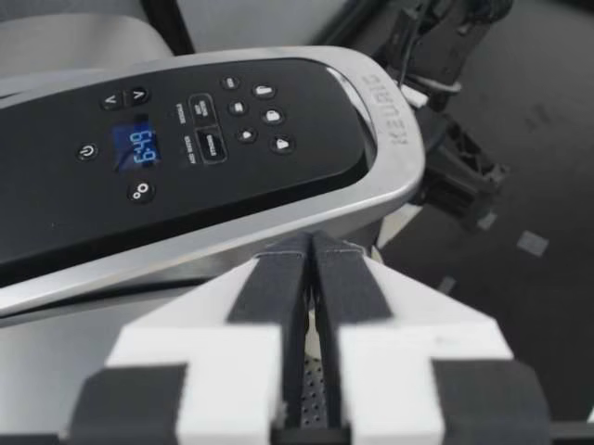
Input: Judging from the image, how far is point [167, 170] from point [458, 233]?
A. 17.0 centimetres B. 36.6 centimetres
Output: B. 36.6 centimetres
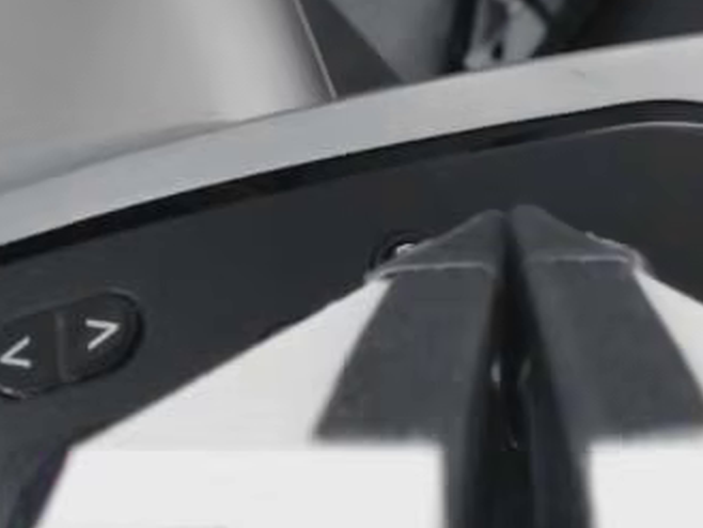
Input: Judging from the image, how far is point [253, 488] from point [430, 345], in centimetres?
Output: 2.3 centimetres
